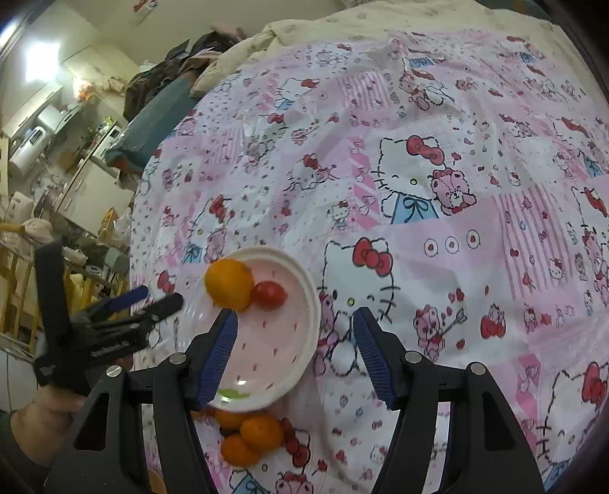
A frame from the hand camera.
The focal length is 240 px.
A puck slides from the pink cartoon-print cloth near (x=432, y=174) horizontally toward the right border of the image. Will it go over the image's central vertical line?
no
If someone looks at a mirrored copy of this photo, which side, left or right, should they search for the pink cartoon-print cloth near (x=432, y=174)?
left
